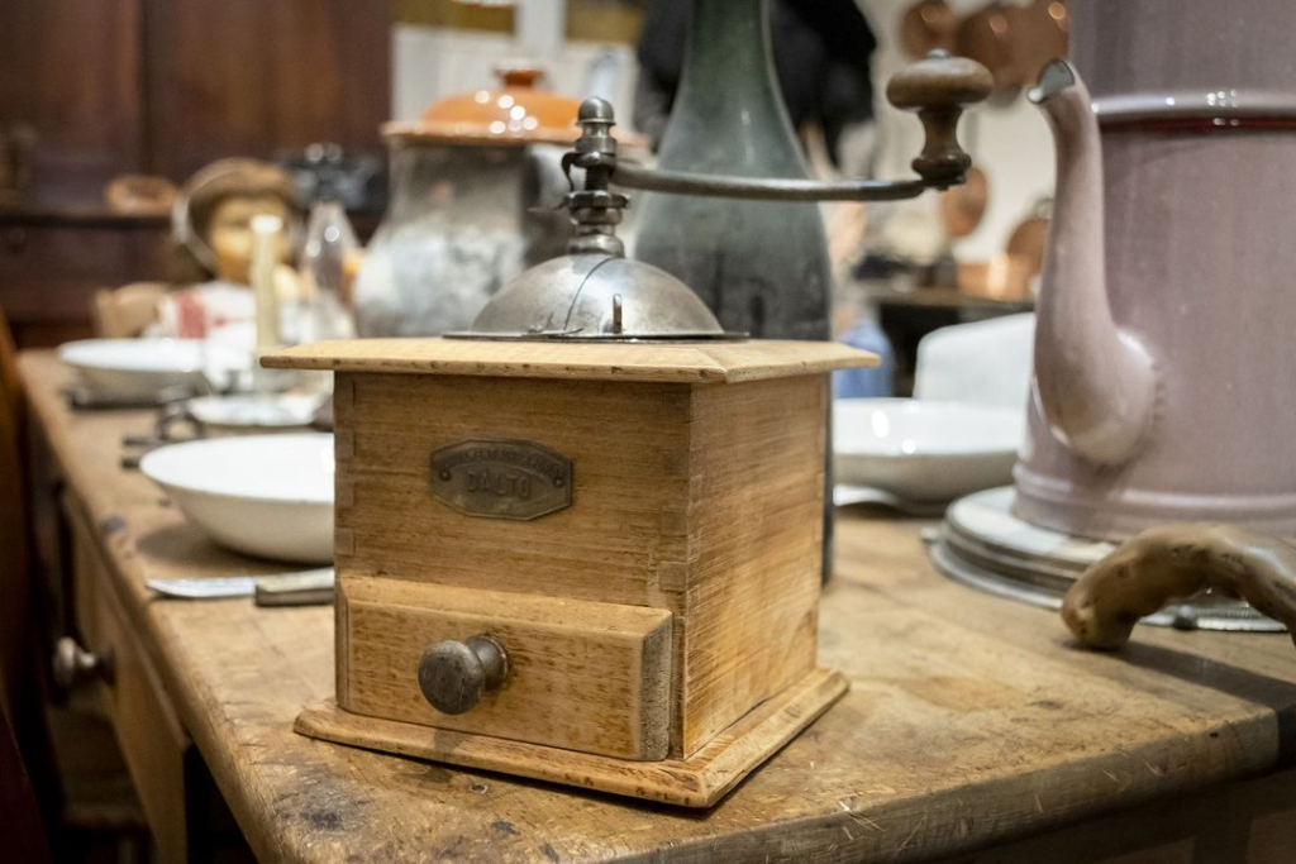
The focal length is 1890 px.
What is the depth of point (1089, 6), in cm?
85.9
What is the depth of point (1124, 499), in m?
0.845
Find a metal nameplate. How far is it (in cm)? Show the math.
Pixel: (501, 478)
Edges: (432, 473), (571, 485)
Apparent span = √((571 − 432)² + (485 − 473)²) = 140 px
Actual span ≈ 4.9 cm
Depth = focal length × actual span ÷ apparent span = 1890 × 4.9 ÷ 140 = 66.2 cm
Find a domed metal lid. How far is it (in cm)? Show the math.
Pixel: (596, 304)
Edges: (446, 334), (744, 334)
Apparent span = 744 − 446 = 298 px
Actual span ≈ 11.0 cm
Depth = focal length × actual span ÷ apparent span = 1890 × 11.0 ÷ 298 = 69.8 cm
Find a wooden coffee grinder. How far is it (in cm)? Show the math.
Pixel: (585, 521)
Edges: (486, 764), (942, 60)
Apparent span = √((942 − 486)² + (764 − 60)²) = 839 px
Actual span ≈ 29.7 cm
Depth = focal length × actual span ÷ apparent span = 1890 × 29.7 ÷ 839 = 66.9 cm
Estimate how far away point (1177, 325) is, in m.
0.831
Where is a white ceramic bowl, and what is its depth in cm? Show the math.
Pixel: (255, 491)
Edges: (141, 461), (332, 514)
Apparent span = √((332 − 141)² + (514 − 461)²) = 198 px
Actual span ≈ 9.3 cm
Depth = focal length × actual span ÷ apparent span = 1890 × 9.3 ÷ 198 = 88.8 cm
